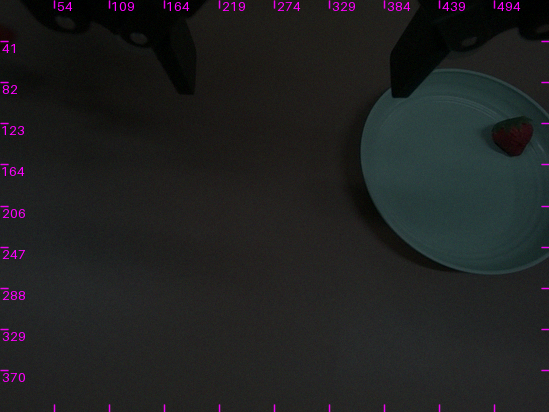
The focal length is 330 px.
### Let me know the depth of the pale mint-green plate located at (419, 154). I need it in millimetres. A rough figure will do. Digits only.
317

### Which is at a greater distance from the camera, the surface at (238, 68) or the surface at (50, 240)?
surface at (238, 68)

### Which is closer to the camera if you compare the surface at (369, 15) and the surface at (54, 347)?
surface at (54, 347)

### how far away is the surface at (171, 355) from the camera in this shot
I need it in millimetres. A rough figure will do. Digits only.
263

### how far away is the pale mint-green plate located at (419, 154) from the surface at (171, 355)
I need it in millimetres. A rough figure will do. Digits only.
283

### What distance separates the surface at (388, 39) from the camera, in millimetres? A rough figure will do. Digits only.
361

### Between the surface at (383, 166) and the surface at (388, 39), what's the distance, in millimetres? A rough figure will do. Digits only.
155

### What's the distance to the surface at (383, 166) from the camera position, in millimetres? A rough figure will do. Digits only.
311

